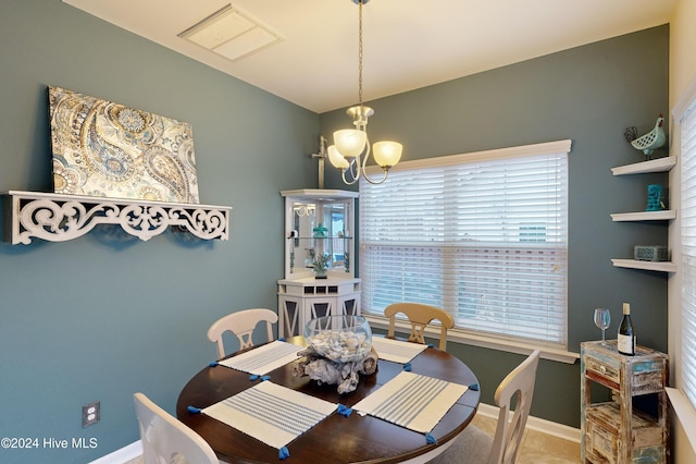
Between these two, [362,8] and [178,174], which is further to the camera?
[178,174]

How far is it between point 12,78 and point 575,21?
316cm

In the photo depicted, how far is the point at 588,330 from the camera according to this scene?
2400 mm

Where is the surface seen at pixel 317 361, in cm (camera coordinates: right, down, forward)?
(-13, 56, 153)

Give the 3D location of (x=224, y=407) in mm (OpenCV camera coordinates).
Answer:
(-469, 667, 1346)

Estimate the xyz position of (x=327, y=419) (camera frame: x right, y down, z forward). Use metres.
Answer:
(-0.07, 0.67, 1.26)

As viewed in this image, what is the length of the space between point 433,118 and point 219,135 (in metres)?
1.78

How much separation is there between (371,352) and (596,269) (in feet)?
5.59

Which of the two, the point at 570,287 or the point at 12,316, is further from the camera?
the point at 570,287

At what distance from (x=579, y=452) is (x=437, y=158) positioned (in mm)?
2289

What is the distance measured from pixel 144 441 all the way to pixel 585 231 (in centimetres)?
267

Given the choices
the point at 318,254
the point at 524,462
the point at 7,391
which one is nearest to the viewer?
the point at 7,391

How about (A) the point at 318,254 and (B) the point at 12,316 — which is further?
(A) the point at 318,254

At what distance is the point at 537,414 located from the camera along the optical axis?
8.46 feet

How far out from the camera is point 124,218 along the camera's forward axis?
6.77 feet

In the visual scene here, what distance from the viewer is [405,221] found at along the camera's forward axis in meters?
3.23

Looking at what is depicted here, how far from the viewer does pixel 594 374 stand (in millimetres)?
2100

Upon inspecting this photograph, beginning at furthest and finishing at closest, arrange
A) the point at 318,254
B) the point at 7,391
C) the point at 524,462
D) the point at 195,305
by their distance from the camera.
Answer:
the point at 318,254 > the point at 195,305 > the point at 524,462 > the point at 7,391

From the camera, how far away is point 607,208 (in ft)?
7.65

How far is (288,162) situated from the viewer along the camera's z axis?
344cm

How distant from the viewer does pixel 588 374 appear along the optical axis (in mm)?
2135

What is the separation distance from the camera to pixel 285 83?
3.04 metres

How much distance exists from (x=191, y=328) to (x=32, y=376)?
900 millimetres
